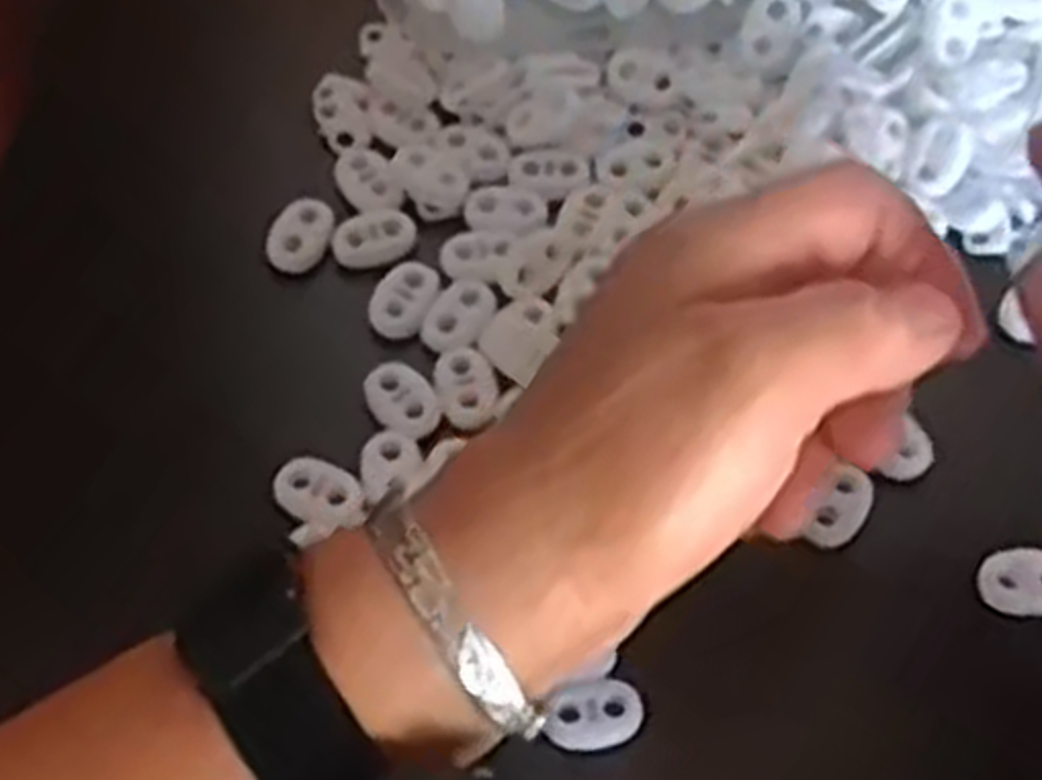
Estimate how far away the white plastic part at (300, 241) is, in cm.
41.4
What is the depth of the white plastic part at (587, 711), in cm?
34.8
